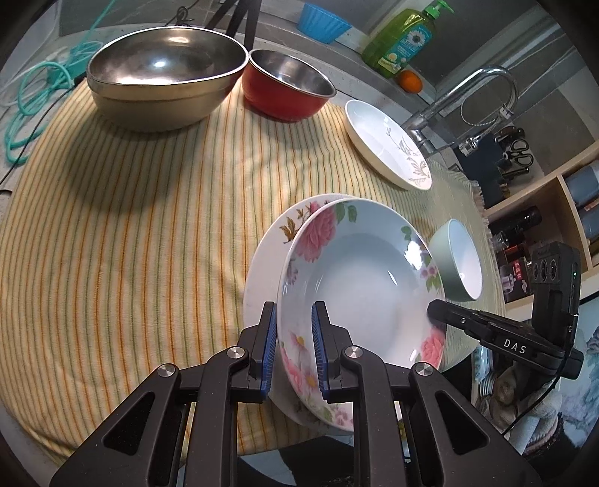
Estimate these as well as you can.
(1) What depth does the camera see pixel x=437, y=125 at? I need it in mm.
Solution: 516mm.
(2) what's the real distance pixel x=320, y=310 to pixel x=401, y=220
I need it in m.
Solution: 0.120m.
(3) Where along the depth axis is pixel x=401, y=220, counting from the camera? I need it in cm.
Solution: 18.2cm.
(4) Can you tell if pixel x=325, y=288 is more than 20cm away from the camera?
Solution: No.
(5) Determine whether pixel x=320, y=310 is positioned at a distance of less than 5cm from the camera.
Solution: No.
